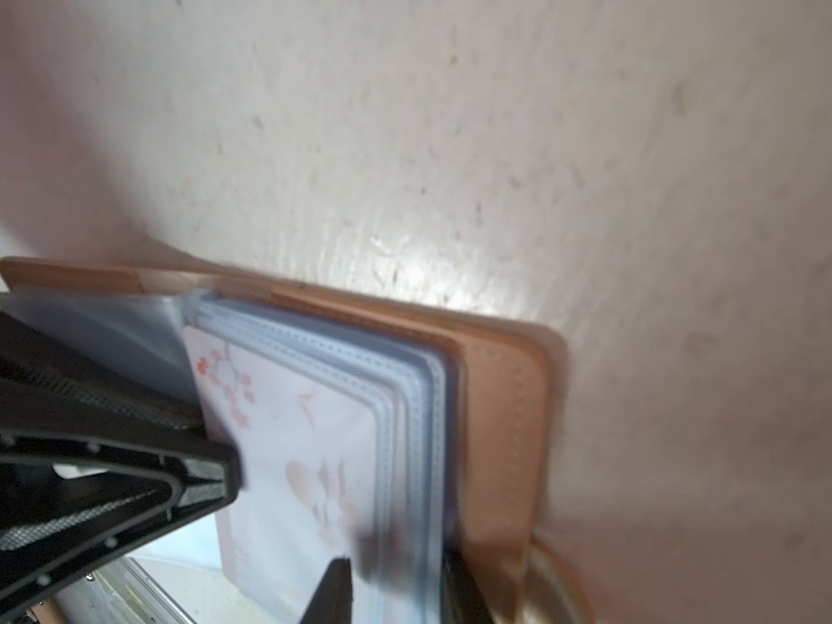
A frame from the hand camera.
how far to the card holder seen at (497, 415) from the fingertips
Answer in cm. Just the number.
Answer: 4.4
